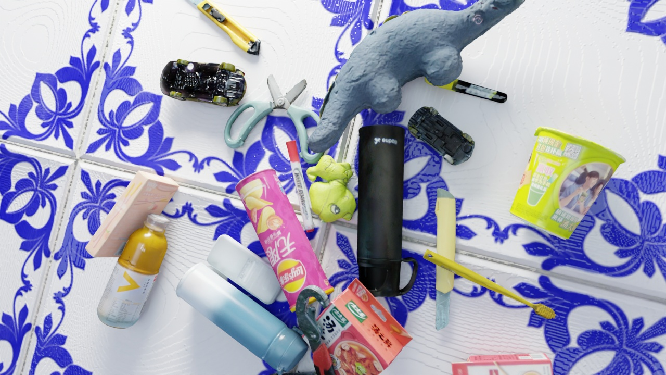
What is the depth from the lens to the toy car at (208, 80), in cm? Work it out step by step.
Opposite edges: (161, 75), (246, 87)
True span across the line of sight ≈ 14.6 cm
Span in the image = √((246 - 161)² + (87 - 75)²) = 86 px
Focal length ≈ 480 px
Distance = focal length · true span / span in the image = 480 · 14.6 / 86 = 81.5 cm
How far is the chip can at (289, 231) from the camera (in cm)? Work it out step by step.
Opposite edges: (269, 169), (328, 294)
True span across the line of sight ≈ 21.2 cm
Span in the image = √((328 - 269)² + (294 - 169)²) = 138 px
Distance = focal length · true span / span in the image = 480 · 21.2 / 138 = 73.7 cm
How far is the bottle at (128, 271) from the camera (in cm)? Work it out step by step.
Opposite edges: (160, 215), (112, 327)
True span across the line of sight ≈ 20.2 cm
Span in the image = √((160 - 112)² + (327 - 215)²) = 122 px
Distance = focal length · true span / span in the image = 480 · 20.2 / 122 = 79.5 cm
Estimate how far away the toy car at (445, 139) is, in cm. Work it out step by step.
Opposite edges: (413, 114), (470, 157)
True span across the line of sight ≈ 10.5 cm
Span in the image = √((470 - 413)² + (157 - 114)²) = 71 px
Distance = focal length · true span / span in the image = 480 · 10.5 / 71 = 71.0 cm
